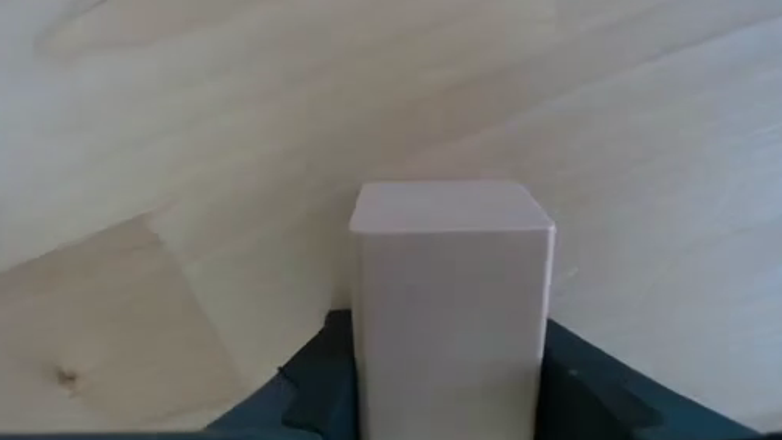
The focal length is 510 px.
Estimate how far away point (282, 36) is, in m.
0.09
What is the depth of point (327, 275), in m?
0.10
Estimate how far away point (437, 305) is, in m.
0.08
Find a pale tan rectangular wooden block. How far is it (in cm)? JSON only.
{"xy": [454, 237], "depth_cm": 7.4}
